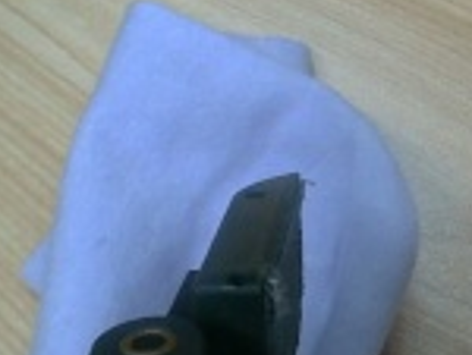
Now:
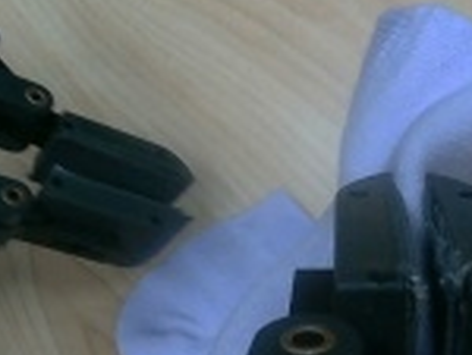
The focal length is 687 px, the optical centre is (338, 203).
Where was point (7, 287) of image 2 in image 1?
out of view
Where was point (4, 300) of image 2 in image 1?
out of view
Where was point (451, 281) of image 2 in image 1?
on the gripper
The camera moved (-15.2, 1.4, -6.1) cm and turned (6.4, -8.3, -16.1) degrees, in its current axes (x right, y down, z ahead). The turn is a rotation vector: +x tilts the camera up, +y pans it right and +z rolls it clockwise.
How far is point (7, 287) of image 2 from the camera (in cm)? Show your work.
Same point in image 1: out of view, so can't triangulate
Depth ≈ 22.3 cm
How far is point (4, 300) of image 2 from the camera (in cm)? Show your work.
Same point in image 1: out of view, so can't triangulate
Depth ≈ 22.1 cm
